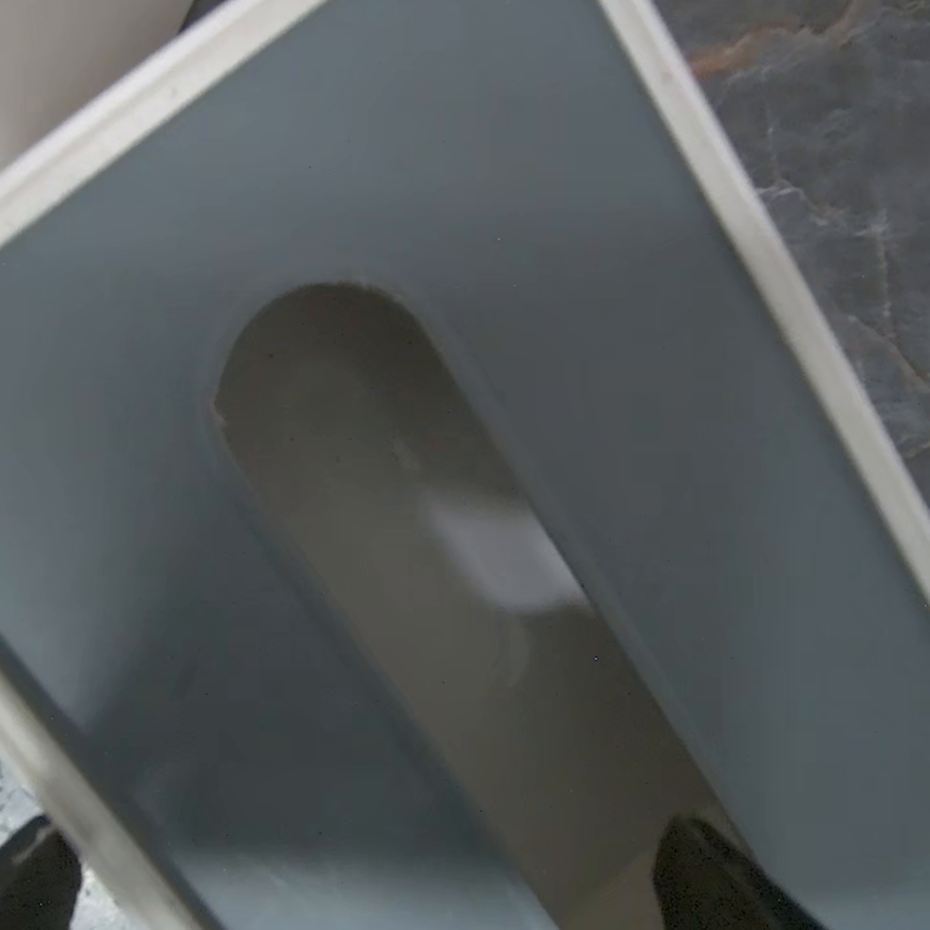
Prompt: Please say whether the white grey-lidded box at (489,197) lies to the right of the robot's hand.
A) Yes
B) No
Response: A

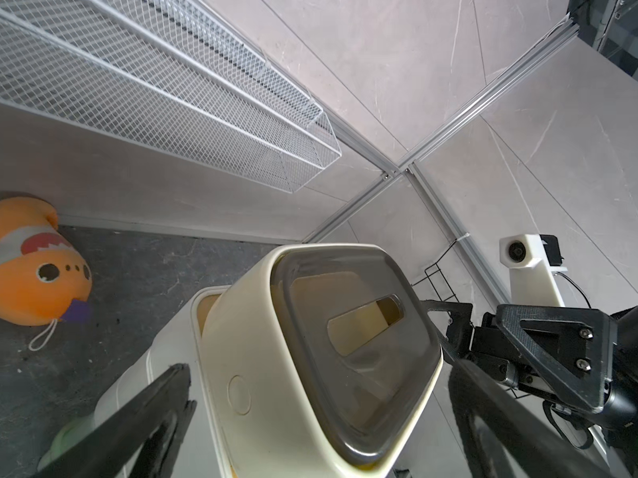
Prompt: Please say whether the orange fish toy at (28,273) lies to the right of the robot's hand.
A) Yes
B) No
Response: B

